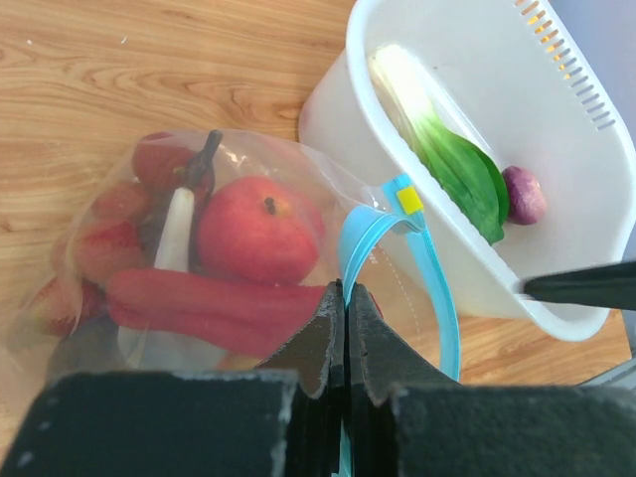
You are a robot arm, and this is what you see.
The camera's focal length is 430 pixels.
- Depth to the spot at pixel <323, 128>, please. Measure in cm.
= 35.7
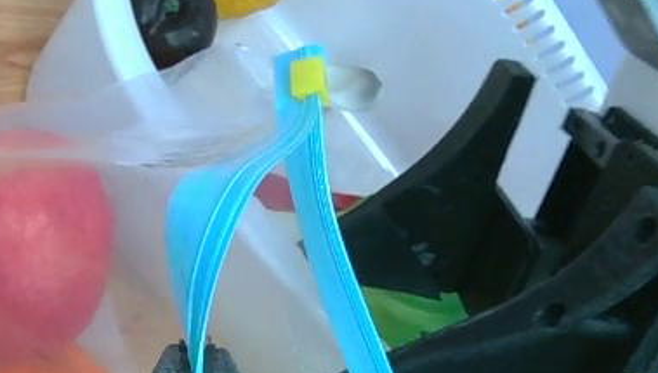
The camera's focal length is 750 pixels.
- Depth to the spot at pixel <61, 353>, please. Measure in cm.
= 23.1
